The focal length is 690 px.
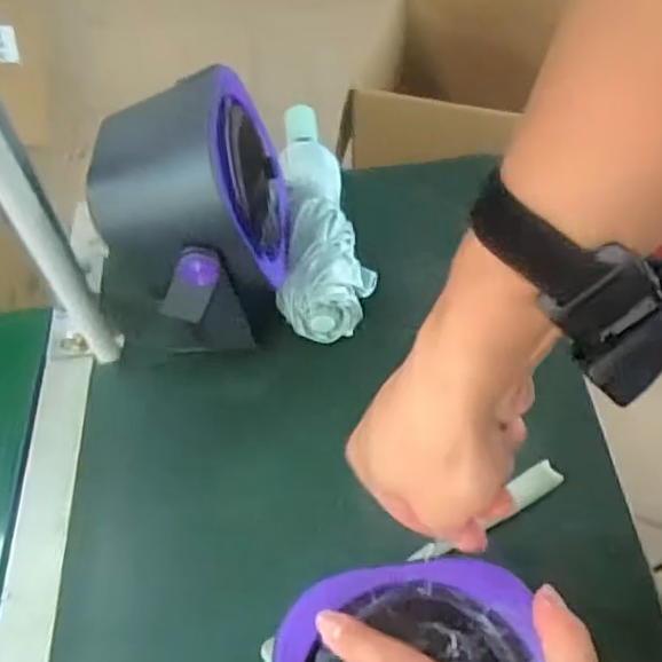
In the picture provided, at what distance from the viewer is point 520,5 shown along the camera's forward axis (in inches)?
59.34

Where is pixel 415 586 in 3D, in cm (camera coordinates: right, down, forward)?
(4.5, 13.5, 36.6)

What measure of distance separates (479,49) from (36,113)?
1152 mm

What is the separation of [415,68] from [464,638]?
4.823ft

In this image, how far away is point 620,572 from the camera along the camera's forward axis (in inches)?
18.18

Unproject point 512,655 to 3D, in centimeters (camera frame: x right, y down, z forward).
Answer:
(9.0, 16.1, 34.3)

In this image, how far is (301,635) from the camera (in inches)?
13.99

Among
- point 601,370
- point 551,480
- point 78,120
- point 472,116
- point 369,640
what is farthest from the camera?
point 78,120

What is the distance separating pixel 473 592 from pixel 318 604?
0.08 m

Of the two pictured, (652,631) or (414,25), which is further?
(414,25)

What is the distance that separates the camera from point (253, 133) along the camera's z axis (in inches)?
20.85

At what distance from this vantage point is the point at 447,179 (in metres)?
0.68

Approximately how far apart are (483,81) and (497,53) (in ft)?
0.24

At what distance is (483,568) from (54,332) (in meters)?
0.40

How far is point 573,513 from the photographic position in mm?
484

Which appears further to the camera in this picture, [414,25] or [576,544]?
[414,25]

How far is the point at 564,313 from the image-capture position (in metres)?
0.25

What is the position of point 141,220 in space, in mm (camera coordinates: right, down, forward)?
(-135, -79, 494)

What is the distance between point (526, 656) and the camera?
1.130 ft

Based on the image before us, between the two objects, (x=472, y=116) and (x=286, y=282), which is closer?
(x=286, y=282)

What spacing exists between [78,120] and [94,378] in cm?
155.9

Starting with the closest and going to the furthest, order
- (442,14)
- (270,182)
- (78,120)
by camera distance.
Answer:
(270,182) < (442,14) < (78,120)

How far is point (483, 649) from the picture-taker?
34.3cm
